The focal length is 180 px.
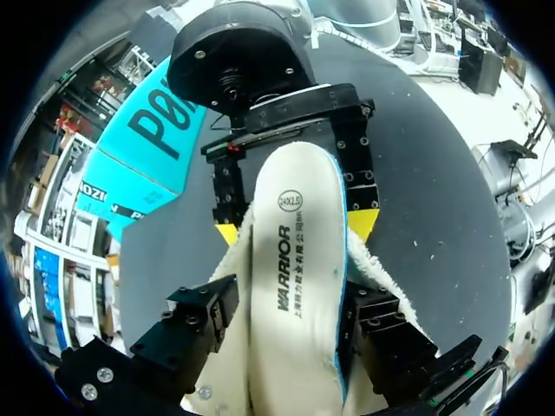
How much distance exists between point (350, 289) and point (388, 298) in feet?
0.067

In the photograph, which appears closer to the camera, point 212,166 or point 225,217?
point 225,217

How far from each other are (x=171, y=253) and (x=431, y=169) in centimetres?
30.6

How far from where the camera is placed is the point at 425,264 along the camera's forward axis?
10.4cm

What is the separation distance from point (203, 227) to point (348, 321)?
175 mm

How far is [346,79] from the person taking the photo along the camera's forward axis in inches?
7.81

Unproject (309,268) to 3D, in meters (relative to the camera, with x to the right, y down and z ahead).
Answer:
(0.014, 0.029, 0.093)

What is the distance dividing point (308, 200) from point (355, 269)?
4.7cm

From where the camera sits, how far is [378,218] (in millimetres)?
131

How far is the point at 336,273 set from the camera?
0.086 m

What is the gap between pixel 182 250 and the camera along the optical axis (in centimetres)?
19.7

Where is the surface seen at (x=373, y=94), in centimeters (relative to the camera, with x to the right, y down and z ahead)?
(11.4, -14.9, 17.4)

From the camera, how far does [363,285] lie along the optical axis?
8.7cm

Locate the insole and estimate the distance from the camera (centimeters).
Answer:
(294, 259), 9.8 centimeters

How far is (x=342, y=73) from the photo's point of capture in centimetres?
20.6

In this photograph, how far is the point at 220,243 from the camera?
178mm

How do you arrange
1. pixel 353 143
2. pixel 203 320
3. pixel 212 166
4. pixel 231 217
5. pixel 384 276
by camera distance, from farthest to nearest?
pixel 212 166
pixel 231 217
pixel 353 143
pixel 384 276
pixel 203 320

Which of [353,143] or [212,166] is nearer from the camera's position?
[353,143]
